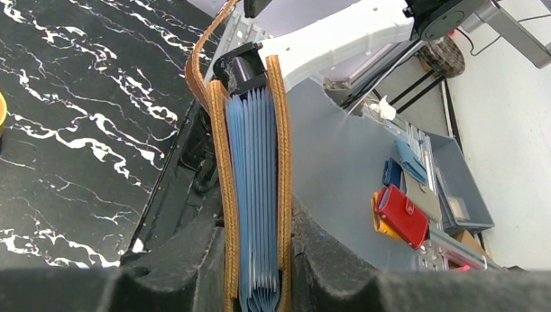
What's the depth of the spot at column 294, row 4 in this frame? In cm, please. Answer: around 74.5 cm
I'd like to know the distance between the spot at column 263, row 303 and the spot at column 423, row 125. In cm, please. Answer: around 307.6 cm
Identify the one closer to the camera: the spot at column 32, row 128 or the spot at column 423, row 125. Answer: the spot at column 32, row 128
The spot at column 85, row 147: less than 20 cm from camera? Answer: nope
